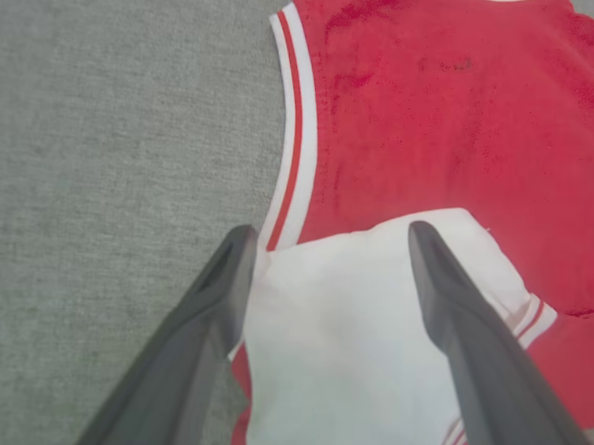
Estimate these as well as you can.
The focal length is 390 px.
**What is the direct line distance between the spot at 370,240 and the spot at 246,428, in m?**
About 0.089 m.

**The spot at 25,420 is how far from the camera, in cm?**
That's 13.9 cm.

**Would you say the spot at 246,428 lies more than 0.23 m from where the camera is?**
No

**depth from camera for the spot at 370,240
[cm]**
17.2 cm.

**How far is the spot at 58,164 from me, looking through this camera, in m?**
Approximately 0.158 m.

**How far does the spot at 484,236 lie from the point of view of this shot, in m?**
About 0.183 m from the camera.

